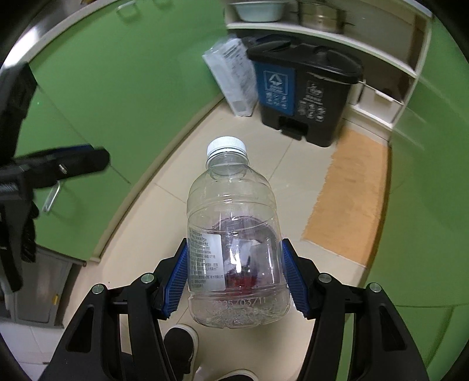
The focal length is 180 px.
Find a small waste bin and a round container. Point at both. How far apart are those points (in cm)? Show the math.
Small waste bin: at (305, 82), depth ≈ 47.4 cm
Round container: at (238, 287), depth ≈ 8.3 cm
Gap in the image plane ≈ 48.1 cm
Depth gap = 47.4 - 8.3 = 39.1 cm
Distance = sqrt(gap in the image plane^2 + depth gap^2) = sqrt(48.1^2 + 39.1^2) = 62.0 cm
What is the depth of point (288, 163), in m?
0.685
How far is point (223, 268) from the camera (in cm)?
8.7
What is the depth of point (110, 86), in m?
0.381
